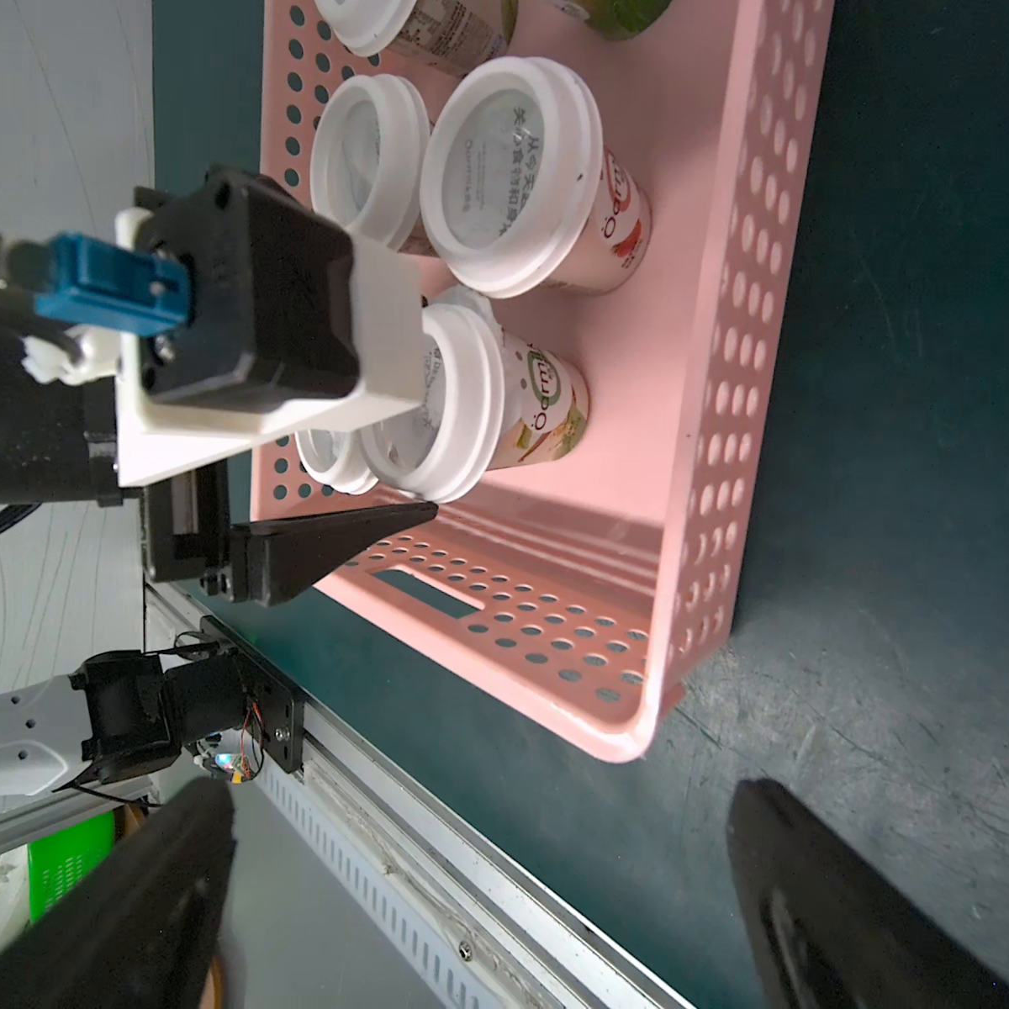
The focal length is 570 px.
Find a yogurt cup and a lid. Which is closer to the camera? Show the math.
Yogurt cup: pixel (533, 208), depth: about 18.4 cm
Lid: pixel (427, 450), depth: about 20.9 cm
Depths: 18.4 < 20.9
Answer: yogurt cup
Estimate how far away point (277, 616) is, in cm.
47.7
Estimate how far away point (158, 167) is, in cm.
63.4
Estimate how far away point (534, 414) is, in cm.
22.3
